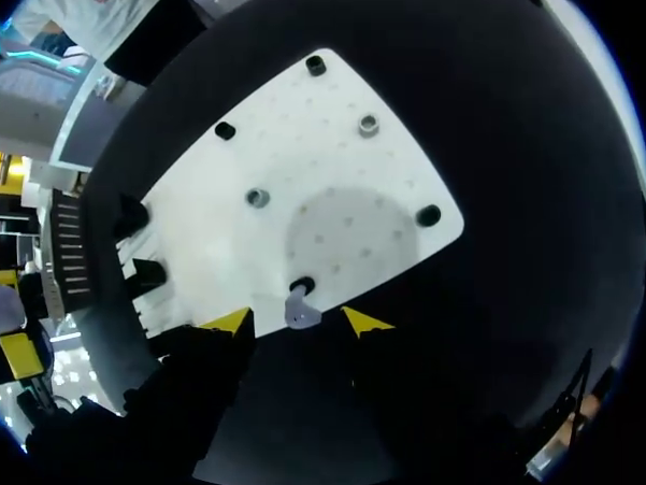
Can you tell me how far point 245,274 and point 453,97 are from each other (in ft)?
0.605

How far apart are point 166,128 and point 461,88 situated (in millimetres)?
265

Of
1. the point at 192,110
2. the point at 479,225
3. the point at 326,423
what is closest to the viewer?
the point at 479,225

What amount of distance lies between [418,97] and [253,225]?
0.138 metres

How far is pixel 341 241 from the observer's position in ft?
0.415

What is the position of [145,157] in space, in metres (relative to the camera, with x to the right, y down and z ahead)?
(-0.190, -0.090, 0.178)

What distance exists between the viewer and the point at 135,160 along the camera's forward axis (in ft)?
0.602

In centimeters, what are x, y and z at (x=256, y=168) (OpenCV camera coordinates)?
(-4.3, -4.8, 13.8)

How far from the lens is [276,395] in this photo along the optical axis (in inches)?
5.77

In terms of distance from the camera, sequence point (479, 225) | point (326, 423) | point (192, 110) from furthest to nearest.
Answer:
point (192, 110), point (326, 423), point (479, 225)

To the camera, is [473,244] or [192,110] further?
[192,110]

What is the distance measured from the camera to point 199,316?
156 mm

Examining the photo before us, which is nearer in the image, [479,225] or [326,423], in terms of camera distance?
[479,225]

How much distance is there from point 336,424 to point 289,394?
0.046 metres

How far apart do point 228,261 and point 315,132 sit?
10.2 centimetres

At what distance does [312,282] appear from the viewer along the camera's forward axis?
5.15 inches

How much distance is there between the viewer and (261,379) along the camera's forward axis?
14.9 cm

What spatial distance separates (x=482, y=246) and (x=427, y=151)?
0.066m

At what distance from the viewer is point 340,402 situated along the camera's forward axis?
0.135 metres

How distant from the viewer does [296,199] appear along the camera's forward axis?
0.433ft

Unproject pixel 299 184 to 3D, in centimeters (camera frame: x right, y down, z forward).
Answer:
(-1.4, -3.4, 13.1)

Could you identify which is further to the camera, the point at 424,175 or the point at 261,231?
the point at 261,231

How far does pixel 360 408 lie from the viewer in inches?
5.18
